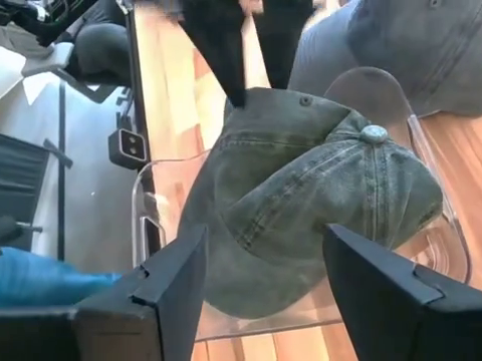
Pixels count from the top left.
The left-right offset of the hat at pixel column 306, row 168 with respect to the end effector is 4 cm to the right.
